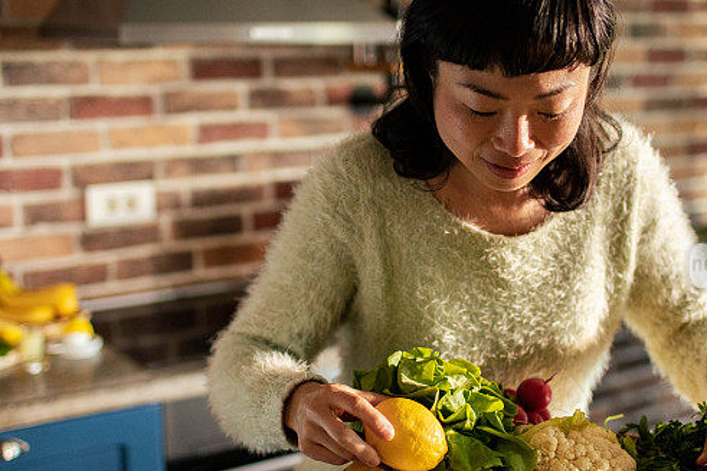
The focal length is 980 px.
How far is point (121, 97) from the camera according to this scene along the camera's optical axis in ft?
8.27

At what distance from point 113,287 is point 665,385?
2120 millimetres

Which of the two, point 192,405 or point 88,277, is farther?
point 88,277

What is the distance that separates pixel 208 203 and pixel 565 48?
174cm

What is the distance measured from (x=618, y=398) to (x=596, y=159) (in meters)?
2.30

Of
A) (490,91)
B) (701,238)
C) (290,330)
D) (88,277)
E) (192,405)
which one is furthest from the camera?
(701,238)

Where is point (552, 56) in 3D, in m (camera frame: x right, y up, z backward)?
(0.21, 0.19, -1.04)

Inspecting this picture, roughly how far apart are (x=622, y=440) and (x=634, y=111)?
2.60 meters

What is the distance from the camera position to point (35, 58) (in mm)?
2407

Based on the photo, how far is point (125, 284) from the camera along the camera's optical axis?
259 centimetres

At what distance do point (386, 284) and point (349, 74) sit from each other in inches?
62.8

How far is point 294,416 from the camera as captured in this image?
102cm

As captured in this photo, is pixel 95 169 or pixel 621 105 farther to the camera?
pixel 621 105

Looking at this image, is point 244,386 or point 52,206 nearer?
point 244,386

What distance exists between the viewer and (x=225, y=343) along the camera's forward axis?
1241 millimetres

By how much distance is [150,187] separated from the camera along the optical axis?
2.59 m

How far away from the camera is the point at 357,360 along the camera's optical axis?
141cm

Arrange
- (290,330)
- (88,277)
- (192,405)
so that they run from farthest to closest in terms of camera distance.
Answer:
1. (88,277)
2. (192,405)
3. (290,330)

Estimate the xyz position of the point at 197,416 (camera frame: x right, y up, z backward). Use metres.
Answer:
(-0.34, -0.40, -2.15)

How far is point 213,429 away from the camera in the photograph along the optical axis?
7.13 feet

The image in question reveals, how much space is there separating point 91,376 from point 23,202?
21.9 inches

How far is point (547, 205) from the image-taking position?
4.41 ft

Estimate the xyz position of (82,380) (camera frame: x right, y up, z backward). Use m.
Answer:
(-0.56, -0.30, -2.08)
